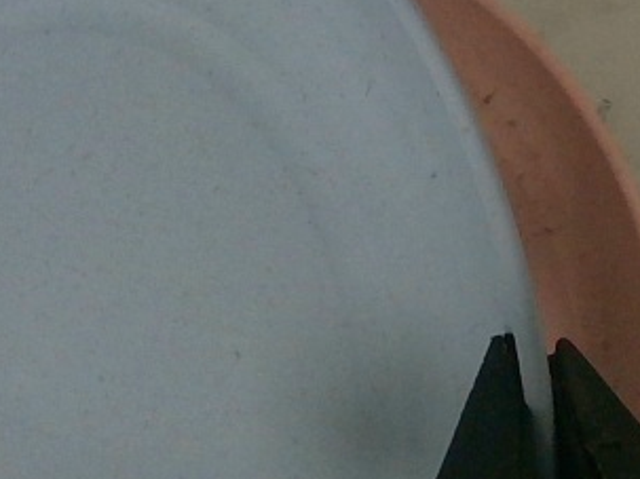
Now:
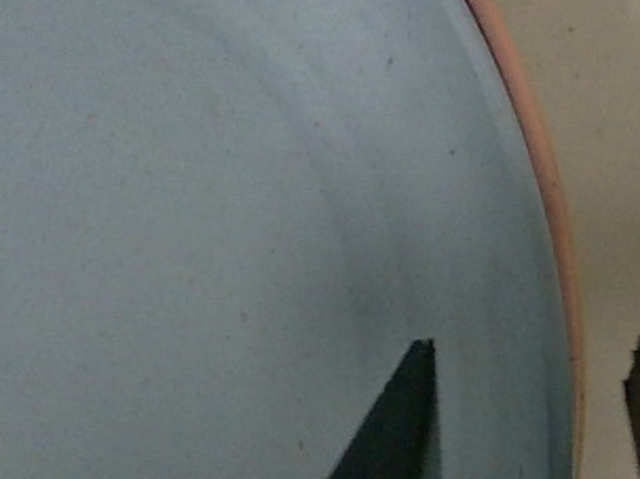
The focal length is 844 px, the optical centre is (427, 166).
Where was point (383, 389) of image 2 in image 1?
on the gripper
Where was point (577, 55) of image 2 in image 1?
out of view
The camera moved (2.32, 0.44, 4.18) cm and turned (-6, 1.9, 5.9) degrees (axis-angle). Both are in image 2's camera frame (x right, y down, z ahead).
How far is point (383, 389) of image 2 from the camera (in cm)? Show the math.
Same point in image 1: it moves with the camera, so can't triangulate
Estimated depth ≈ 8.7 cm
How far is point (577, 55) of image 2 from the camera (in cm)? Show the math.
Same point in image 1: out of view, so can't triangulate
Estimated depth ≈ 15.0 cm
